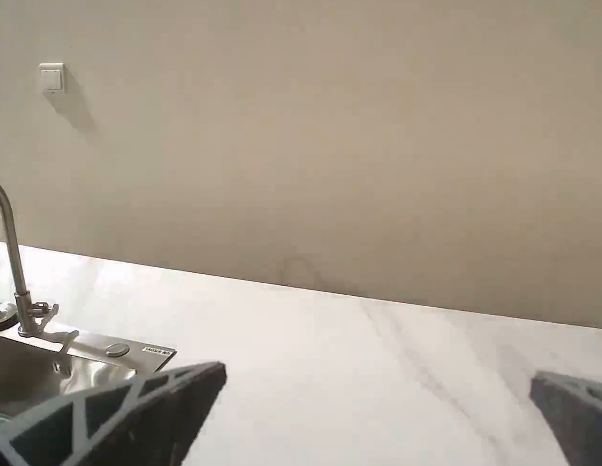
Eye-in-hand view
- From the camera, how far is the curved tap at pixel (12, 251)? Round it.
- 30 in
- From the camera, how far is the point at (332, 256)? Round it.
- 48 in
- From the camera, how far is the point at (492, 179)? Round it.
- 41 in
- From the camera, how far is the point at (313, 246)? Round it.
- 48 in
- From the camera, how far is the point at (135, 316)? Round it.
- 34 in
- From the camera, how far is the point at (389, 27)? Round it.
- 39 in
